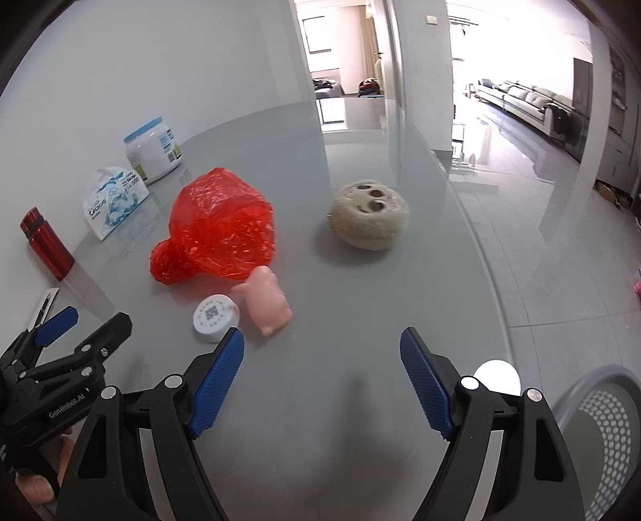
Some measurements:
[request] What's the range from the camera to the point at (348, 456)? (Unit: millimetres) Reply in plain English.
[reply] The point at (348, 456) sits 113 mm from the camera.
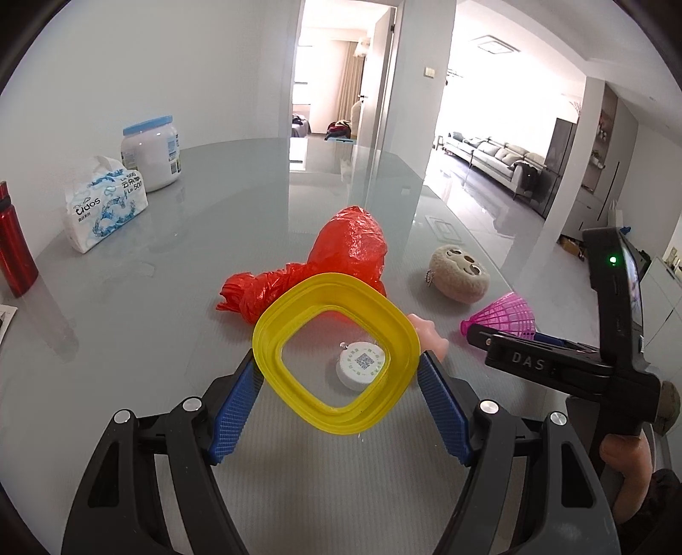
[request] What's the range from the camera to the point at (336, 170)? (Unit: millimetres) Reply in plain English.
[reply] The point at (336, 170) sits 587 mm from the camera.
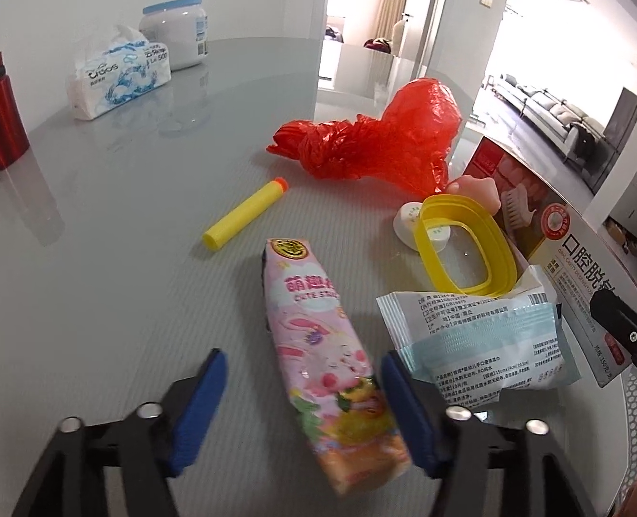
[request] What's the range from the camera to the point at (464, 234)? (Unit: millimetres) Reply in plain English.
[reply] The point at (464, 234) sits 205 mm from the camera.
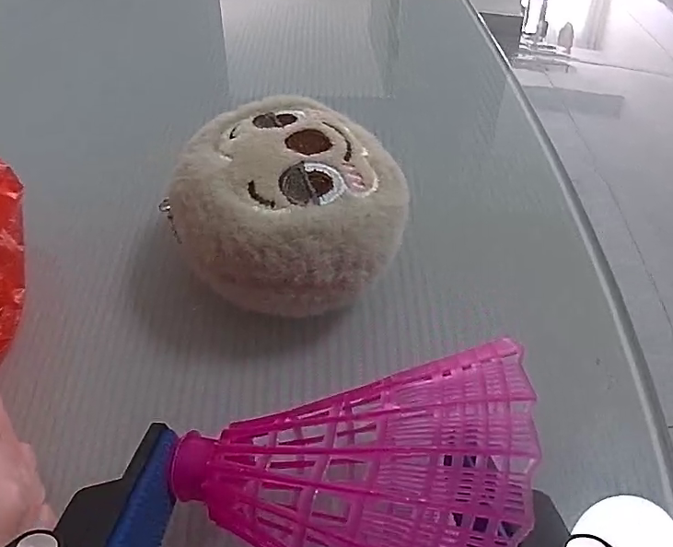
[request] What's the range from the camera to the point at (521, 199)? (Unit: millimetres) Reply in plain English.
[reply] The point at (521, 199) sits 207 mm from the camera.
